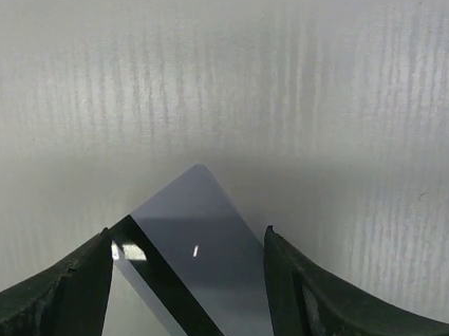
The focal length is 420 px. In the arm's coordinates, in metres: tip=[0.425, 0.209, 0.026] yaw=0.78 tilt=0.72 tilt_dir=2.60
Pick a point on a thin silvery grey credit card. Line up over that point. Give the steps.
Thin silvery grey credit card: pixel (185, 248)
Where the gripper would land: (194, 236)
Error right in the picture ≈ -0.004 m
Error up in the picture ≈ -0.006 m
Picture right, in the arm's axes = (cos(yaw), sin(yaw)) = (cos(0.78), sin(0.78)) = (0.711, 0.703)
Picture up, in the arm's axes = (-sin(yaw), cos(yaw)) = (-0.703, 0.711)
Move = error right · picture right + error up · picture up = -0.004 · (0.711, 0.703) + (-0.006) · (-0.703, 0.711) = (0.001, -0.007) m
Goal = tip + move = (0.425, 0.209) + (0.001, -0.007) = (0.426, 0.202) m
Length of the move = √(0.001² + (-0.007)²) = 0.007 m
Lined up before moving (within 0.02 m)? 0.007 < 0.02, so yes
